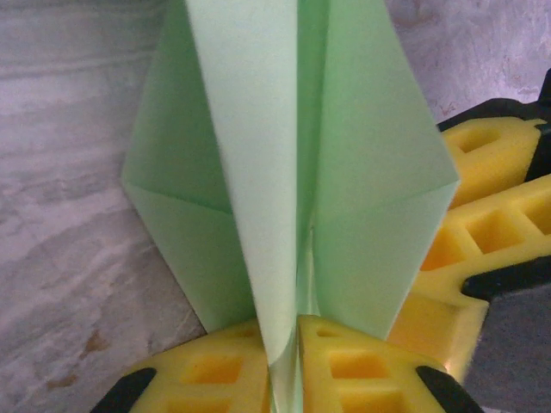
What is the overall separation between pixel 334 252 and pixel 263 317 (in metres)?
0.025

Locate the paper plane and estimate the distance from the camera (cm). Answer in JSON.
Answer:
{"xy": [258, 173], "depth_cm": 5.3}

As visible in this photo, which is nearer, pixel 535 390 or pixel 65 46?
pixel 65 46

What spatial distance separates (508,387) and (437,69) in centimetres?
10.9

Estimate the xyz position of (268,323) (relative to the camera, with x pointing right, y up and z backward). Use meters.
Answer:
(-0.002, -0.022, -0.065)

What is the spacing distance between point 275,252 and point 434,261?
0.040 m

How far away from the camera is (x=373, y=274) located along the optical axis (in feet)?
0.244

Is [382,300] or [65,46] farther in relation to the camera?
[382,300]

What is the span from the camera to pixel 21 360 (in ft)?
0.180

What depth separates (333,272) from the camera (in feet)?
0.269

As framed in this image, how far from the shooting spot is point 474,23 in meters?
0.143

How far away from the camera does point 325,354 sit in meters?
0.068

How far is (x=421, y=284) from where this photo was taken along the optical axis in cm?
6.8

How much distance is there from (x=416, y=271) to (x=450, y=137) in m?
0.047

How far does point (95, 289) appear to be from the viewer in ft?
0.198

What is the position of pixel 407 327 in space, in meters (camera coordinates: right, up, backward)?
(0.028, -0.026, -0.072)

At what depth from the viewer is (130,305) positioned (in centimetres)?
6.6

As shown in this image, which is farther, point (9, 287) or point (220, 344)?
point (220, 344)
